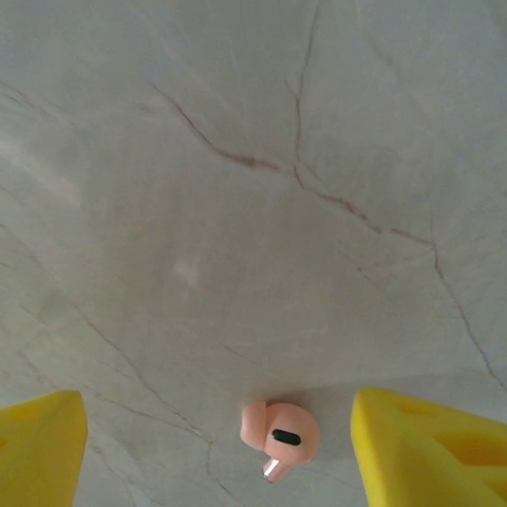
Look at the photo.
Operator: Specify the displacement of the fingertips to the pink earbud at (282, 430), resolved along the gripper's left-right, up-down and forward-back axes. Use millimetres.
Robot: 18mm right, 19mm down and 11mm forward
